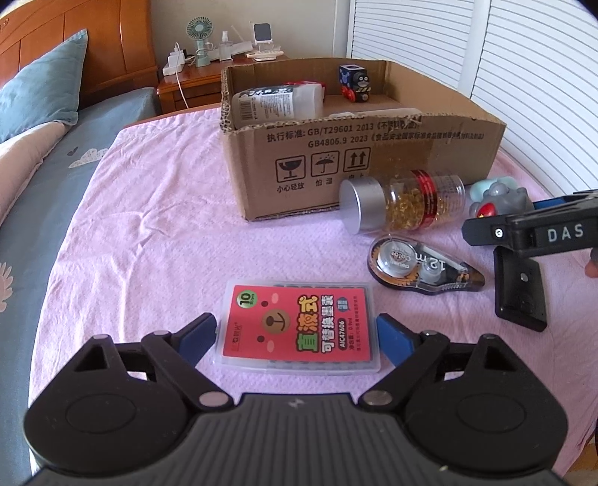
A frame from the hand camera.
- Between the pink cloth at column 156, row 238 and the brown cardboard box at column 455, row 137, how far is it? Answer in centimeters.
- ~25.2 centimeters
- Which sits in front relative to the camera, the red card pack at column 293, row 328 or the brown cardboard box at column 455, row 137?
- the red card pack
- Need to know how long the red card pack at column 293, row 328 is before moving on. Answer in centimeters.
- ~8.3 centimeters
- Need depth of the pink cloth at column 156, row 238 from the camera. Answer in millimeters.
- ~197 millimeters
